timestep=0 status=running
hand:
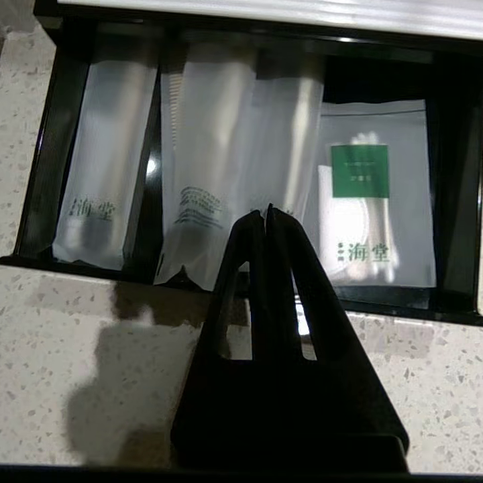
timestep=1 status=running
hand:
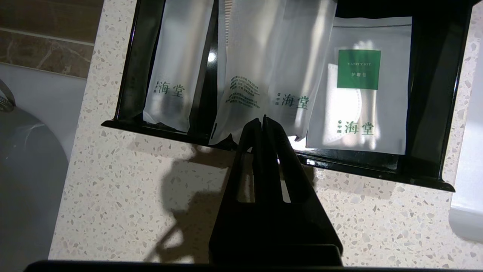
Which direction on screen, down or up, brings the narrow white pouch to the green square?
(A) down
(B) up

(A)

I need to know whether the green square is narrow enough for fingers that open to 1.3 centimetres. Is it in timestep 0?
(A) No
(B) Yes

(A)

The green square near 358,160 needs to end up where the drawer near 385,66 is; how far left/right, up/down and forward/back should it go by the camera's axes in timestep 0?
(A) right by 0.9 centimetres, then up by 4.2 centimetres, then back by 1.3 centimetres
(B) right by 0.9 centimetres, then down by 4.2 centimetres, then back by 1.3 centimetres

(A)

